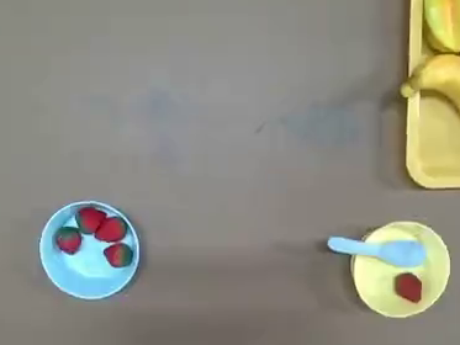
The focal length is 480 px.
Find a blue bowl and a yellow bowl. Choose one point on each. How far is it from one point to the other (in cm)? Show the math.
Blue bowl: pixel (83, 275), depth ≈ 60.9 cm
Yellow bowl: pixel (374, 275), depth ≈ 61.7 cm
Gap across the image ≈ 37.5 cm
Depth gap = 61.7 - 60.9 = 0.8 cm
Straight-line distance = √(gap across the image² + depth gap²) = √(37.5² + 0.8²) = 37.5 cm
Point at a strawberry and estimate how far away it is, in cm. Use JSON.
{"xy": [119, 254], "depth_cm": 59.0}
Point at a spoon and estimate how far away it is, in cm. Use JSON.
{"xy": [403, 254], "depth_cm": 59.9}
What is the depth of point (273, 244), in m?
0.62
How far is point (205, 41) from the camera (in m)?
0.58
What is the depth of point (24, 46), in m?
0.58
